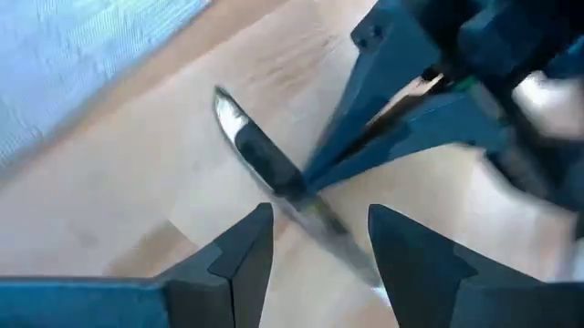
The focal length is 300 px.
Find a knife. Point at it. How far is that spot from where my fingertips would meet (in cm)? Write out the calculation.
Where the fingertips would meet: pixel (321, 218), depth ≈ 11.0 cm
Knife: pixel (278, 177), depth ≈ 14.8 cm
Ahead = object depth - fingertip depth = 14.8 - 11.0 = 3.8 cm
Right of the fingertips ≈ -1.8 cm
Down from the fingertips ≈ -1.4 cm
Distance = √(ahead² + right² + down²) = √(3.8² + (-1.8)² + (-1.4)²) = 4.4 cm
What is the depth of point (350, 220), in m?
0.16
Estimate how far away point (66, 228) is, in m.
0.10
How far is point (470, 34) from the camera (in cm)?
11.0
